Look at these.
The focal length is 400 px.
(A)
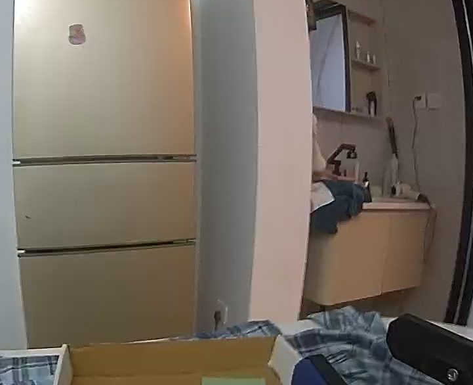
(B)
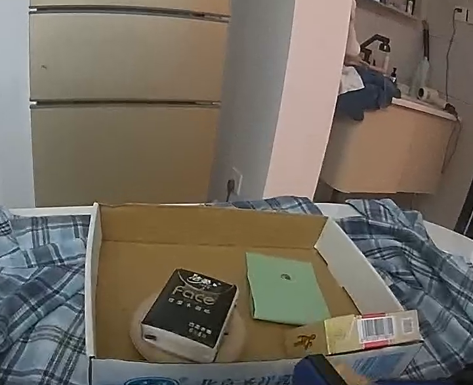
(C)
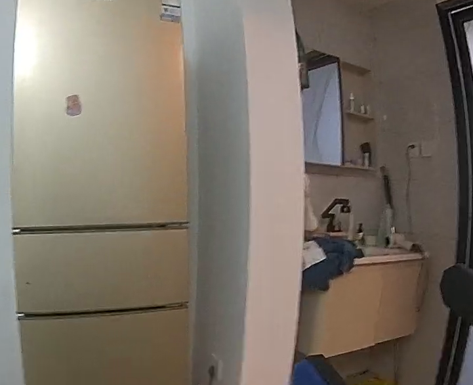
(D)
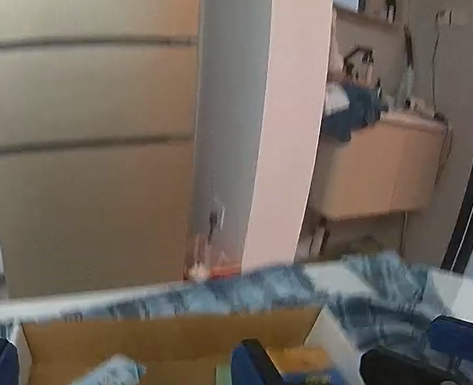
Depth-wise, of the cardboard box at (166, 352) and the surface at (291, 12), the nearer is the cardboard box at (166, 352).
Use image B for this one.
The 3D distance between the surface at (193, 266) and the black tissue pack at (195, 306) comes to 0.11 m.
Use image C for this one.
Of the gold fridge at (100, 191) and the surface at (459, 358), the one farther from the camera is the surface at (459, 358).
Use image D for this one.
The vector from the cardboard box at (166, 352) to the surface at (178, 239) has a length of 0.85 m.
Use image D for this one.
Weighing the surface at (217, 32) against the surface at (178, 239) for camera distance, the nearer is the surface at (178, 239).
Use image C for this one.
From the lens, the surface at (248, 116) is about 1.42 m away.
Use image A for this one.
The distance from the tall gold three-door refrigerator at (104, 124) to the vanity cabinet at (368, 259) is 1.21 m.
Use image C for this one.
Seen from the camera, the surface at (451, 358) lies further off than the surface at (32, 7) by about 0.86 m.
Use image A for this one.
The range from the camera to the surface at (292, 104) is 1.43 m.
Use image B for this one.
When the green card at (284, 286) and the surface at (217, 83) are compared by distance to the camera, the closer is the green card at (284, 286).
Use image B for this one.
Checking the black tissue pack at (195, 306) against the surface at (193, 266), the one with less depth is the black tissue pack at (195, 306).
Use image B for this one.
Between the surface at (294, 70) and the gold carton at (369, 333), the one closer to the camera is the gold carton at (369, 333).
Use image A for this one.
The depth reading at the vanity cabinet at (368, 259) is 1.66 m.
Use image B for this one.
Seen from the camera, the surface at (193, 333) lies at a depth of 0.23 m.
